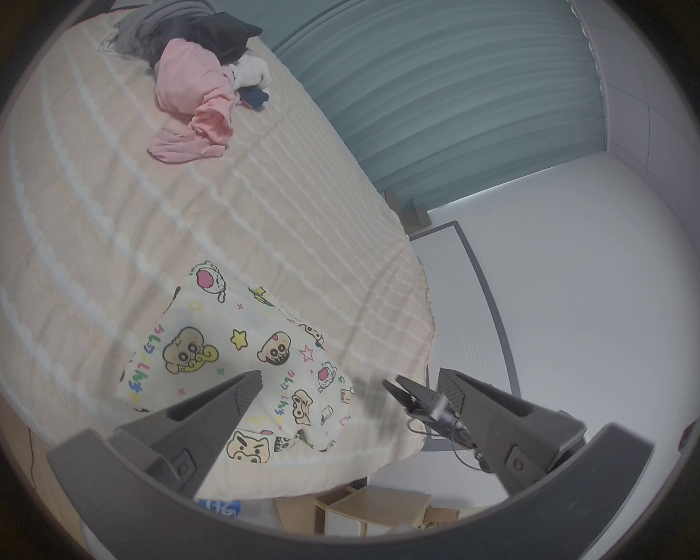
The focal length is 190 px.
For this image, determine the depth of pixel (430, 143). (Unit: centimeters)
117.3 centimeters

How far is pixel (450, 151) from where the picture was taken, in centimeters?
120.4 centimeters

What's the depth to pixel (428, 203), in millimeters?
1633 millimeters

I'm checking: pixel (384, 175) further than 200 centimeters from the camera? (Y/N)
N

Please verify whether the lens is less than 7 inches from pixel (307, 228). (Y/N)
N

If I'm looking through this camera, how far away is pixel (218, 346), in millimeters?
159 millimeters

